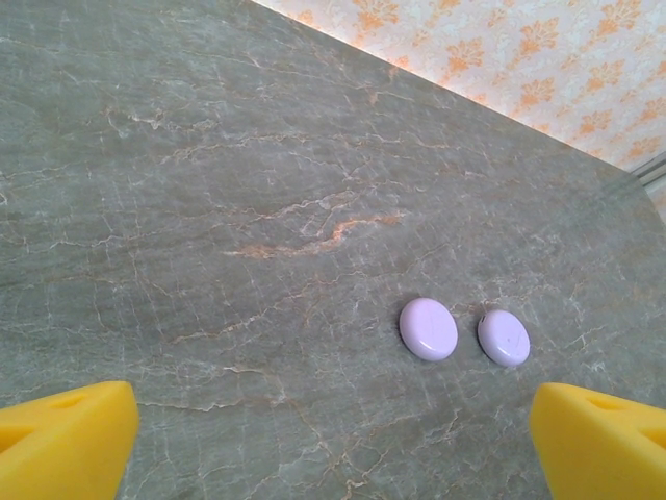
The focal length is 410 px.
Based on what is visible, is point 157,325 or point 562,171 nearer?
point 157,325

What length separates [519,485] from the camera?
11.97 inches

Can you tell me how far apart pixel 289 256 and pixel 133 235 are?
0.350 ft

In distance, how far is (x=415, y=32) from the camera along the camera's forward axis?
1.680 ft

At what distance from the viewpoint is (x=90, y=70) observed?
0.988 ft

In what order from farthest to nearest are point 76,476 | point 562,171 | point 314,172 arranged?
1. point 562,171
2. point 314,172
3. point 76,476

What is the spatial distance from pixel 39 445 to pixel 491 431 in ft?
1.062

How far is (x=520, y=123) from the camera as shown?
2.019 feet

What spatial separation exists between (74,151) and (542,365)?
1.378 feet

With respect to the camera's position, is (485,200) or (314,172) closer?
(314,172)

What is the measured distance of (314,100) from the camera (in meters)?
0.408

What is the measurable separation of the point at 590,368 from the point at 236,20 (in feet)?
1.649

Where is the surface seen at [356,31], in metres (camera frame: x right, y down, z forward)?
(0.035, -0.272, 0.505)

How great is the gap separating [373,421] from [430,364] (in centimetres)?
7.2

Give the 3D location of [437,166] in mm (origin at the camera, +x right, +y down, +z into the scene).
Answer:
(122, -94, 455)

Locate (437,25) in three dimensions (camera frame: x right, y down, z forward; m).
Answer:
(0.137, -0.281, 0.506)

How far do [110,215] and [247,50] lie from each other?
230 mm

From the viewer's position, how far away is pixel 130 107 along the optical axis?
0.992 feet

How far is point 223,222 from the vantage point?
0.293 meters

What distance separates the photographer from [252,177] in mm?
324

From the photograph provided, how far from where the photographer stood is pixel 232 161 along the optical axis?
323 millimetres

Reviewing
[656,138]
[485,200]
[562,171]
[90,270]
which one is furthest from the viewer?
[656,138]
